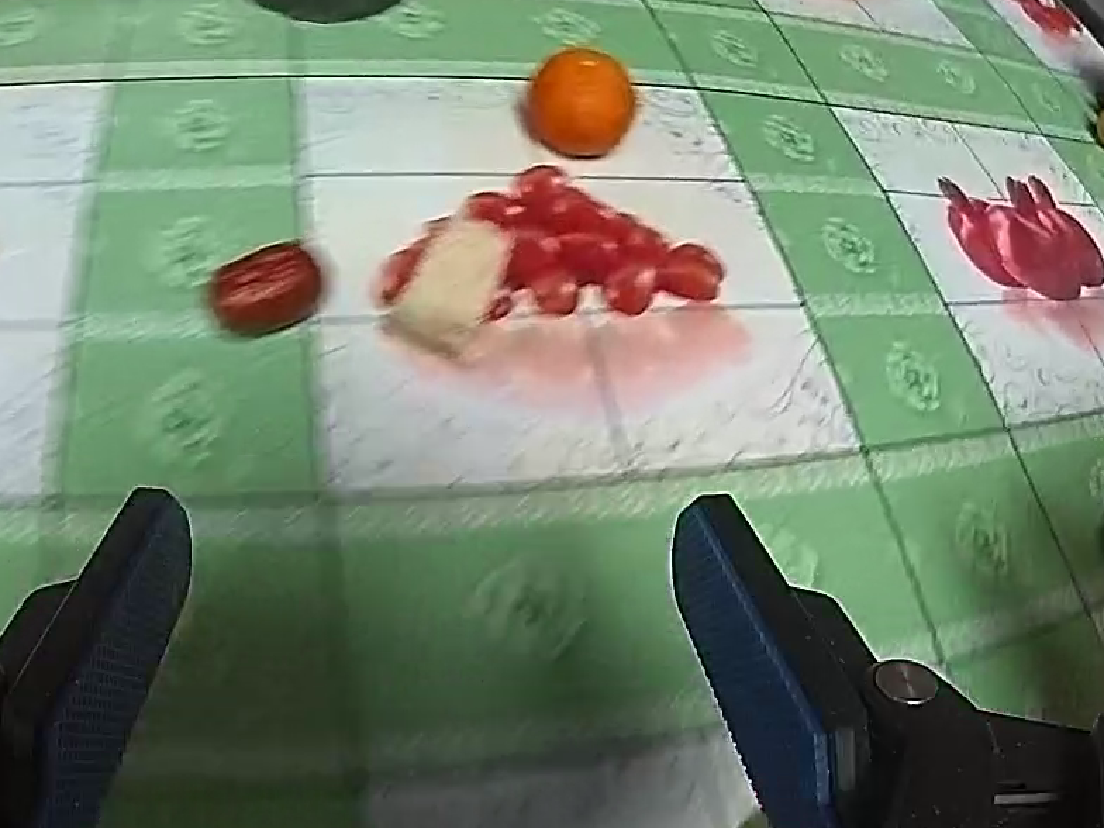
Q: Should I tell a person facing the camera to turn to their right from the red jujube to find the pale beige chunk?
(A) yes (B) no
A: (B)
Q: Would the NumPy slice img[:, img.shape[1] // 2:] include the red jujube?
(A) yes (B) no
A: (B)
